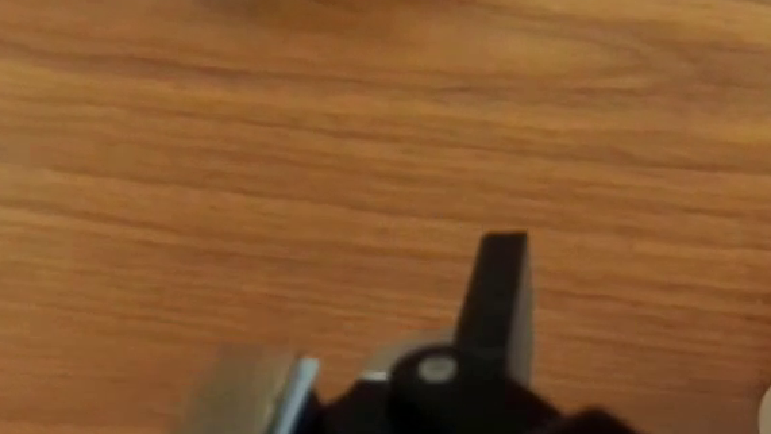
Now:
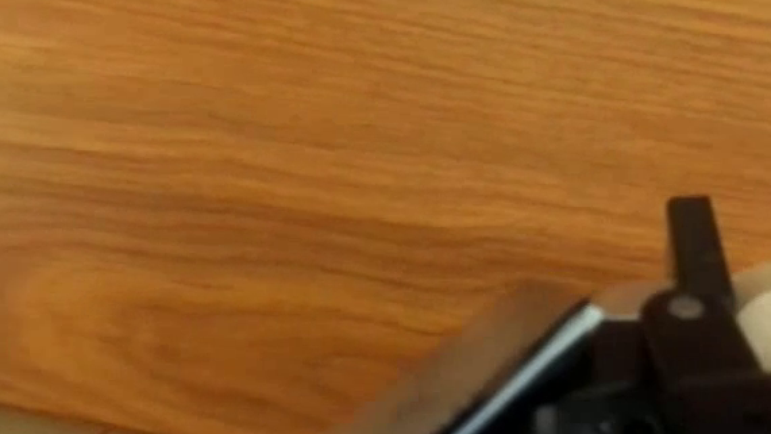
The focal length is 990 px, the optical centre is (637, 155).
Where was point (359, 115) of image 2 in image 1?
hidden
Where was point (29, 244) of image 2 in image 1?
out of view
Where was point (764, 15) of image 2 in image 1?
[735, 286]
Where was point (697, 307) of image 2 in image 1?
on the gripper
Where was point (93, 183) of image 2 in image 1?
out of view
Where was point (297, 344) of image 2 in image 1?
out of view
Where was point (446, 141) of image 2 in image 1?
hidden
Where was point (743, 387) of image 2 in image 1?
on the gripper
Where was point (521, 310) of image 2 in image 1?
on the gripper
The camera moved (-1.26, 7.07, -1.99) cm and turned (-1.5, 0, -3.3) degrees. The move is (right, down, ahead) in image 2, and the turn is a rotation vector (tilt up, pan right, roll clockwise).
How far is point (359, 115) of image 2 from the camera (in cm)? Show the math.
Same point in image 1: hidden, so can't triangulate
Depth by eye ≈ 30.2 cm
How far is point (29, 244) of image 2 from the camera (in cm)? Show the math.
Same point in image 1: out of view, so can't triangulate
Depth by eye ≈ 31.7 cm
